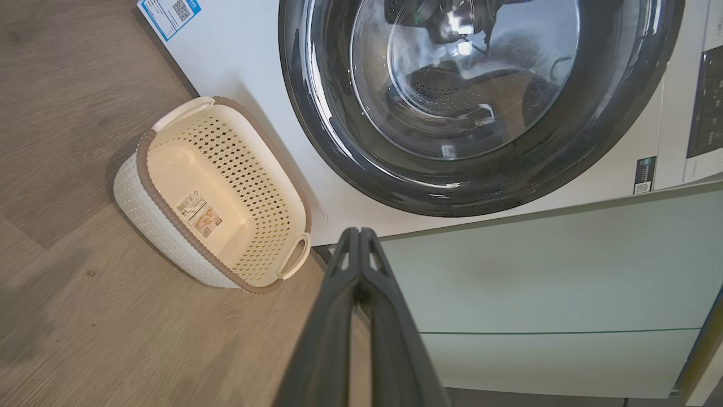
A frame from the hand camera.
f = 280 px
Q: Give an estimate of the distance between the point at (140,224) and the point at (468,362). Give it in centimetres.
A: 98.2 centimetres.
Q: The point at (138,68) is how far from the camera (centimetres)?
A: 46.7 centimetres.
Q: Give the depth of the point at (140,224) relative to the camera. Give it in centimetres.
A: 38.1 centimetres.
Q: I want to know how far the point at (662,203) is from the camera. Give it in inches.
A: 16.4 inches.
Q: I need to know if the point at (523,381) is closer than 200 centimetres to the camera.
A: Yes.
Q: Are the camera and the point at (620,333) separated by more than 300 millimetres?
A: Yes.
